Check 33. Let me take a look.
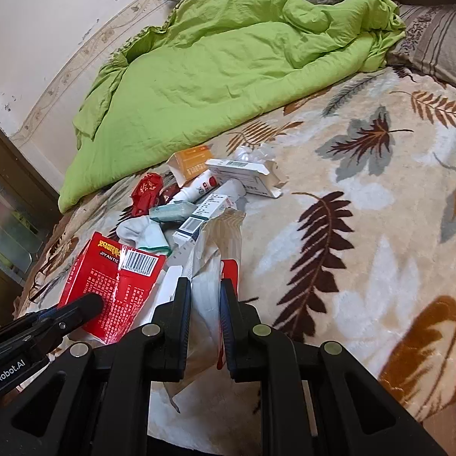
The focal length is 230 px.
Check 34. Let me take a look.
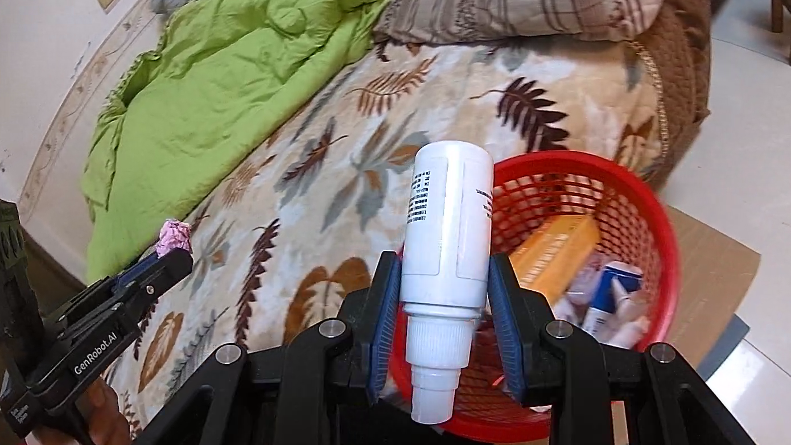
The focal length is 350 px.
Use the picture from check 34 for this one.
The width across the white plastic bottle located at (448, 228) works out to 0.03 m.
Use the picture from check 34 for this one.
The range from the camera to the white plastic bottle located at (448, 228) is 0.11 m.
